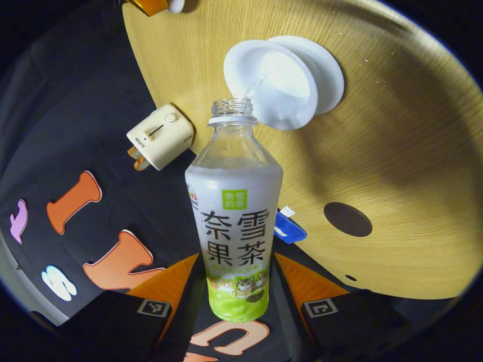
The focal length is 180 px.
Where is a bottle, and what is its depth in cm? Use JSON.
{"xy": [234, 173], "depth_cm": 8.5}
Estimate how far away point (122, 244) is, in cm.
56.0
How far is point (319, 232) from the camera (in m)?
0.45
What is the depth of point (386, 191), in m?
0.18
